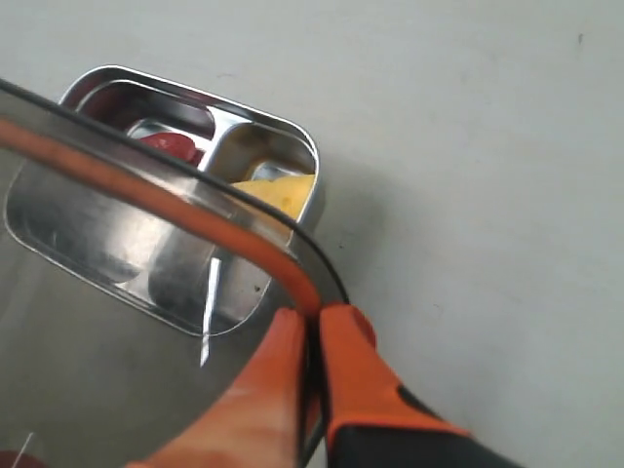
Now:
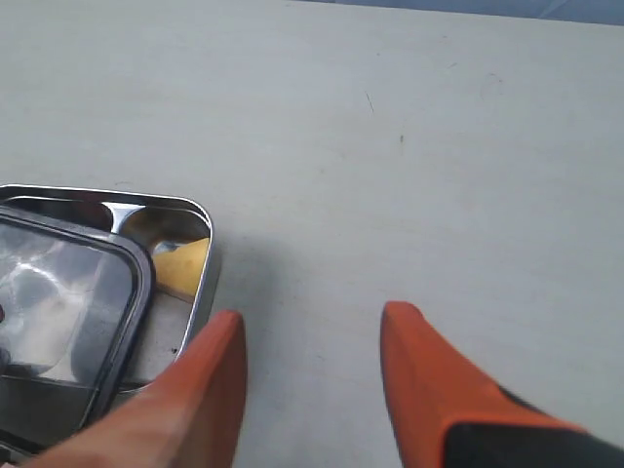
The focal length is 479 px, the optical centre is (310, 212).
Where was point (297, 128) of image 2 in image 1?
[439, 25]
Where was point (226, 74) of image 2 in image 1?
out of view
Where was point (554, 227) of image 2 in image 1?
out of view
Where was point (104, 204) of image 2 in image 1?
[209, 109]
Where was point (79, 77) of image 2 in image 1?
out of view
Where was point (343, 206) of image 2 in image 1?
[487, 131]
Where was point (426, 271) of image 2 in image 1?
[591, 227]
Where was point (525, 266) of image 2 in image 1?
out of view
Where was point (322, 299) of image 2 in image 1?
[446, 245]
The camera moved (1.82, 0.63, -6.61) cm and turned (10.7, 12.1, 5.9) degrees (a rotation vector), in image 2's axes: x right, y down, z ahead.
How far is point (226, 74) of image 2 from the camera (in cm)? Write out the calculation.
Match in image 1: out of view, so can't triangulate
Depth by eye ≈ 54.1 cm
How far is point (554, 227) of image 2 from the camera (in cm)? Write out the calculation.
Match in image 1: out of view, so can't triangulate
Depth by eye ≈ 42.2 cm
